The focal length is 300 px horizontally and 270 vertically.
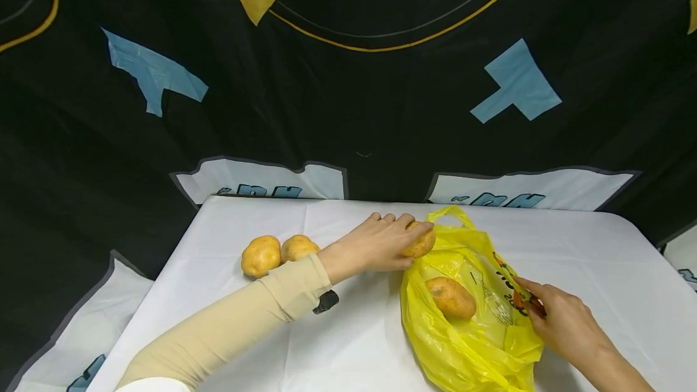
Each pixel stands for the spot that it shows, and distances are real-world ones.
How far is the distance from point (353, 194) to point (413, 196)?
0.14 metres

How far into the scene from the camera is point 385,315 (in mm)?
500

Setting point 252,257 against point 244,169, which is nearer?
point 252,257

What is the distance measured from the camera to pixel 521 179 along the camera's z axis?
0.65 metres

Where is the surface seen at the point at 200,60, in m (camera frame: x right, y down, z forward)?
(-0.222, -0.226, 0.459)

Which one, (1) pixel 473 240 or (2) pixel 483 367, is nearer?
(2) pixel 483 367

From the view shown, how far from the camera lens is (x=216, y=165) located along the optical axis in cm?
65.9

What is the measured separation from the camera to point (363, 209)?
0.71m

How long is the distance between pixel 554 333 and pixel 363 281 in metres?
0.29

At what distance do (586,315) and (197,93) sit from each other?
0.67 meters

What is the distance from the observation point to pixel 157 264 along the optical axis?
0.55 meters

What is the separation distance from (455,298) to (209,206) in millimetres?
557

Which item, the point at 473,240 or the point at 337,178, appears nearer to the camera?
the point at 473,240

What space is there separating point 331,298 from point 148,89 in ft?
1.43

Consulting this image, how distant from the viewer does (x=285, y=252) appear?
54.8cm

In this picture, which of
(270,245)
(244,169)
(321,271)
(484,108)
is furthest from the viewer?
(244,169)

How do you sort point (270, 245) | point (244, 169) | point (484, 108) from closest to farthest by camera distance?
point (484, 108) < point (270, 245) < point (244, 169)

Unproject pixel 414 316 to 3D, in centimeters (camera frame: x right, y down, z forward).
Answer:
(9.6, 19.3, 42.6)

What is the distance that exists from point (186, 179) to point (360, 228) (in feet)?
1.41

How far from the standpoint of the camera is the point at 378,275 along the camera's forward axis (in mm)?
561

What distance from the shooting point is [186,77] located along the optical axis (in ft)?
1.59

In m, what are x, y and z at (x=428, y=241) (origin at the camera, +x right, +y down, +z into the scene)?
(0.123, 0.079, 0.463)

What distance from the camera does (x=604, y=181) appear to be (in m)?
0.64
